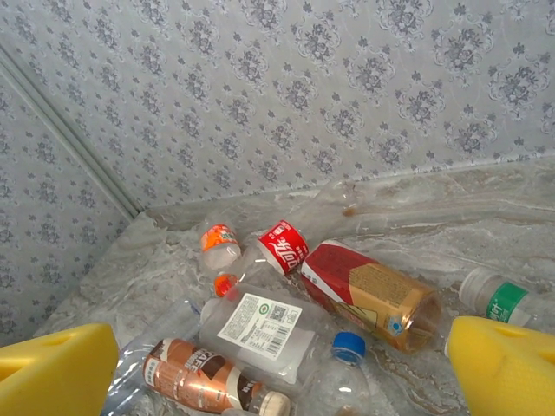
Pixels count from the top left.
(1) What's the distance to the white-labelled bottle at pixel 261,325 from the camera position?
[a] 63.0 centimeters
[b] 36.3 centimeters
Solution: [b] 36.3 centimeters
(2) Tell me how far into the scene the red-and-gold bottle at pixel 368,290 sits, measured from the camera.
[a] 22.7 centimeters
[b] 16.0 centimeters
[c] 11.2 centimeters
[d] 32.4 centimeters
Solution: [d] 32.4 centimeters
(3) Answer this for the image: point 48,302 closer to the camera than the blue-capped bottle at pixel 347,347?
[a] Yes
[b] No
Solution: [b] No
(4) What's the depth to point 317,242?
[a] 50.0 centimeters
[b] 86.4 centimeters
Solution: [a] 50.0 centimeters
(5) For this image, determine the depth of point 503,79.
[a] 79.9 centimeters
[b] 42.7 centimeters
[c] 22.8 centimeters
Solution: [b] 42.7 centimeters
